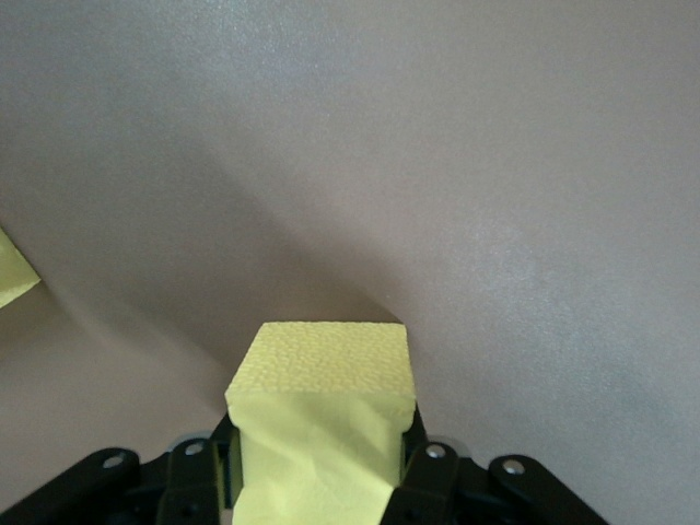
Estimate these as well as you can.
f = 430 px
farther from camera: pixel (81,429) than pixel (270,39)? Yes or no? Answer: Yes.
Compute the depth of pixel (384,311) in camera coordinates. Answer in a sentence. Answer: Pixel (384,311) is at a depth of 17.8 cm.
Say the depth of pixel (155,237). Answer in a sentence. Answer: The distance from the camera to pixel (155,237) is 17.6 cm.
